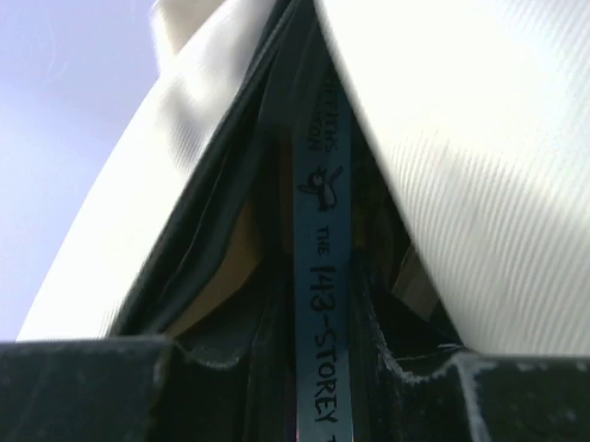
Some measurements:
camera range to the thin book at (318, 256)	12.2 centimetres.
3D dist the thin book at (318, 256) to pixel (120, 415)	9.2 centimetres.
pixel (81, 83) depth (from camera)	52.8 centimetres.
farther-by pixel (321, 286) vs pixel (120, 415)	9.0 centimetres.
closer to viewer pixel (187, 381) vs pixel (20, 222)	Pixel (187, 381).
